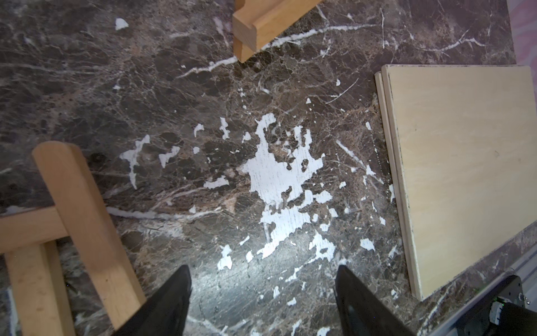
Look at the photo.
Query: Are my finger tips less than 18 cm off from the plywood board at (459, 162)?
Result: No.
